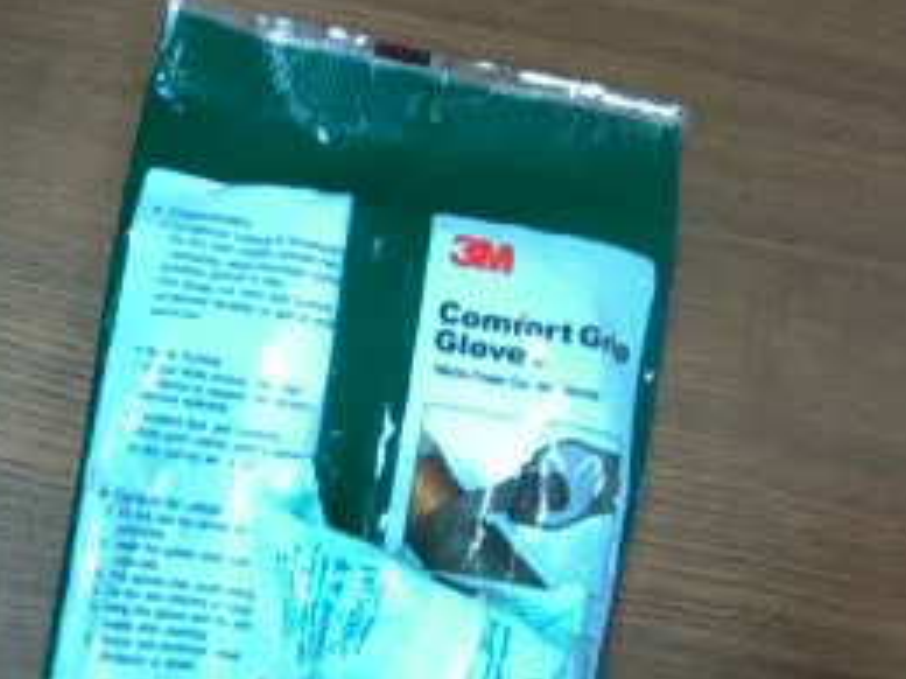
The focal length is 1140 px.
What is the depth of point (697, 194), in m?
0.303
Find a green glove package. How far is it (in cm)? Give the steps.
Location: (383, 341)
Edges: (85, 462), (620, 552)
Span in pixels = √((620 - 85)² + (552 - 462)²) = 543 px
Real span ≈ 12.6 cm
Distance from the camera = focal length × real span / span in pixels = 1140 × 12.6 / 543 = 26.5 cm
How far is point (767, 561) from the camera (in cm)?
28.9
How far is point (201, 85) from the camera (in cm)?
28.2
